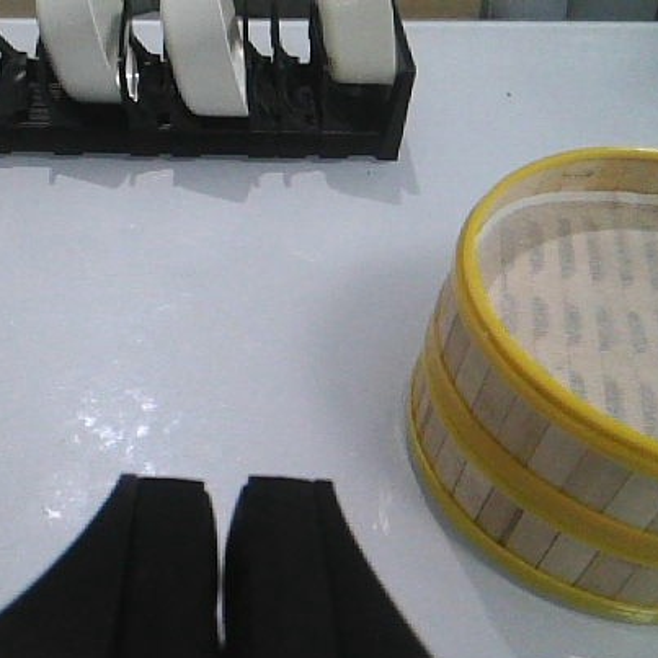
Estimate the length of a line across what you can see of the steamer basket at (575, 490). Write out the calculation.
True size: about 22.4 cm
Opposite edges: (577, 151), (577, 604)
Size in pixels = 604 - 151 = 453 px
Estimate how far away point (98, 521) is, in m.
0.099
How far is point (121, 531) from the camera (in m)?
0.098
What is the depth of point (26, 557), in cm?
41.4
